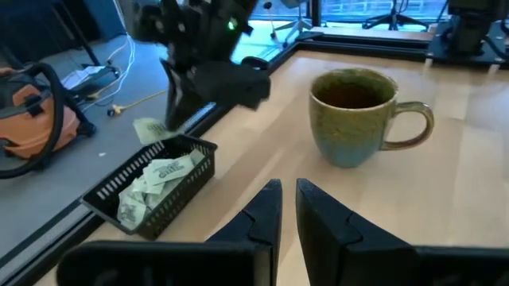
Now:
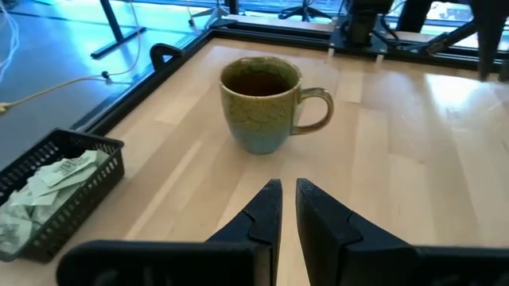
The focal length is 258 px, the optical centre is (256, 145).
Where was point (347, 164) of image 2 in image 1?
[446, 187]
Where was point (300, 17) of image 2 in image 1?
[387, 26]
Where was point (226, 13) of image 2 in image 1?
[307, 26]
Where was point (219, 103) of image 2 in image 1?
[306, 114]
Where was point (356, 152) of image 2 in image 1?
[458, 175]
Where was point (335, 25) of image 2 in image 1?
[434, 32]
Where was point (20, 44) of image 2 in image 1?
[135, 59]
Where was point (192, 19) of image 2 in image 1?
[274, 32]
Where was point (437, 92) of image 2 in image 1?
out of view
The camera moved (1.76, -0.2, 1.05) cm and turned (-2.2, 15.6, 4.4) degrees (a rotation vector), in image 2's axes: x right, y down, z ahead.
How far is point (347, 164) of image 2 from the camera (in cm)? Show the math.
Match in image 1: (446, 187)
Lens distortion: small
Corrected for the turn = (446, 187) rotated by (2.2, -15.6, -4.4) degrees = (355, 162)
Parallax in x = 355 - 347 = 8 px, too small to triangulate
Estimated depth ≈ 35.9 cm
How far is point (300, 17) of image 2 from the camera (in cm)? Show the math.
Match in image 1: (387, 26)
Lens distortion: small
Corrected for the turn = (387, 26) rotated by (2.2, -15.6, -4.4) degrees = (300, 18)
Parallax in y = 18 - 17 = 1 px, too small to triangulate
Estimated depth ≈ 287.5 cm
